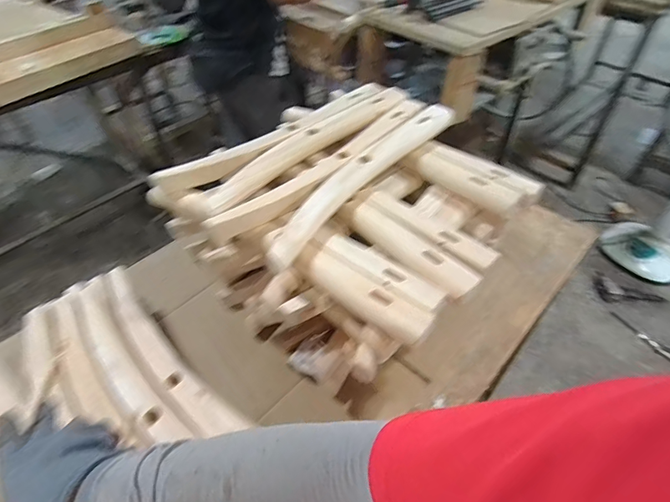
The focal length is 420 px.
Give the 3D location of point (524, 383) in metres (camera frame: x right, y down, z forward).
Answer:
(0.678, 0.472, 1.487)

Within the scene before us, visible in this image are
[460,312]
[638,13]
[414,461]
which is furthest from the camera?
[638,13]

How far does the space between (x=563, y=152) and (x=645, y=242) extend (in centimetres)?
77.7

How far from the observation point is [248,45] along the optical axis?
4.250ft

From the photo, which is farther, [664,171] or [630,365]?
[664,171]

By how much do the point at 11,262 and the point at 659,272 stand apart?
2.907 m

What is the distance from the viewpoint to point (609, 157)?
2.317 m

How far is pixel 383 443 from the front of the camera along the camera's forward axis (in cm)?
24.1

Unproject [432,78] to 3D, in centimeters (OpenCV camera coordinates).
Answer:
(29.6, -52.5, 126.7)

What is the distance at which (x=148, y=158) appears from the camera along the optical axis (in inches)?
88.55

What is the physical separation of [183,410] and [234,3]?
1173 millimetres

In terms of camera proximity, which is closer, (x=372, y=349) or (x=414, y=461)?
(x=414, y=461)

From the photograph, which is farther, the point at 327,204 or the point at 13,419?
the point at 327,204

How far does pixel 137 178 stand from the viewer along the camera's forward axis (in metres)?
2.204

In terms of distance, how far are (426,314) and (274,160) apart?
34.8 centimetres

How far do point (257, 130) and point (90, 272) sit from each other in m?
0.955

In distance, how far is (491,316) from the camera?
2.351 ft

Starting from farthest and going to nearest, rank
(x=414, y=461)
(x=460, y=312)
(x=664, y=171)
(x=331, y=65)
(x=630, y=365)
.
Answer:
(x=664, y=171) > (x=630, y=365) > (x=331, y=65) > (x=460, y=312) > (x=414, y=461)

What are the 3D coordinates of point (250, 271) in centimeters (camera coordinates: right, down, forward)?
(-14.6, 3.6, 71.9)

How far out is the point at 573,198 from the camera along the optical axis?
224.1 cm

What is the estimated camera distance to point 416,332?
0.470 metres

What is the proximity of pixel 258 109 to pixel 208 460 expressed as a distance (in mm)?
1306

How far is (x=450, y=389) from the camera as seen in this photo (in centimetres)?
61.5
